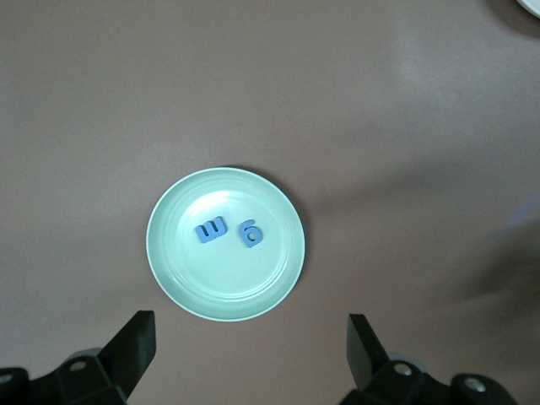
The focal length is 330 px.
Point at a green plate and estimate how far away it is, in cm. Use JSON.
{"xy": [225, 242], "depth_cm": 42.9}
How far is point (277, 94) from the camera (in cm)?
40.3
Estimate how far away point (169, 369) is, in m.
0.467
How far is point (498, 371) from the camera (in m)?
0.452
